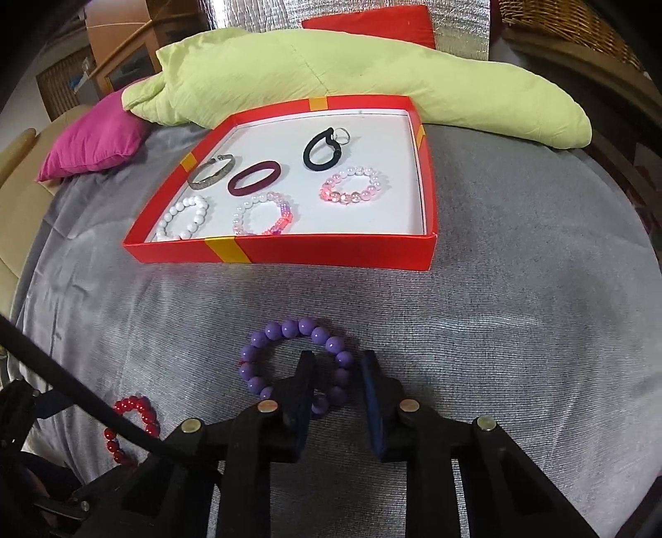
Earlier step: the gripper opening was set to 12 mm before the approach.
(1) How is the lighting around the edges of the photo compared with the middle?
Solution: Darker at the edges
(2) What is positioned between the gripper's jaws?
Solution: Part of a purple bead bracelet
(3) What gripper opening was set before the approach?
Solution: 12 mm
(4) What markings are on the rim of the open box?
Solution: The red rim has yellow stripes across it.
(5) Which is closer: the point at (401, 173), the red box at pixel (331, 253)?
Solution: the red box at pixel (331, 253)
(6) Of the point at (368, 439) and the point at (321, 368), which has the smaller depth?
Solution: the point at (368, 439)
